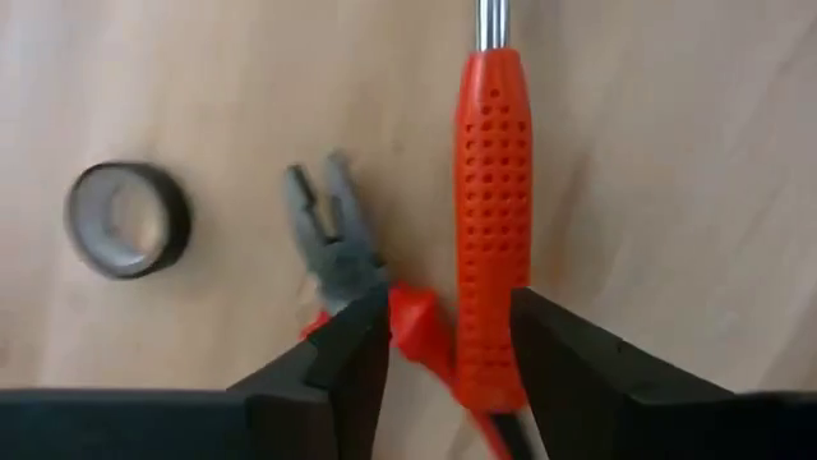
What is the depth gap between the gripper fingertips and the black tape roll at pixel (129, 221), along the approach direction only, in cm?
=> Roughly 5.0 cm ahead of the tips.
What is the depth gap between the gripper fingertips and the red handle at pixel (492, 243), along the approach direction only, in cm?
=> Roughly 1.6 cm ahead of the tips.
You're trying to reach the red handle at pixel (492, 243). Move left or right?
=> I'm going with right.
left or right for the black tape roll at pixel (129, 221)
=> Should be left.
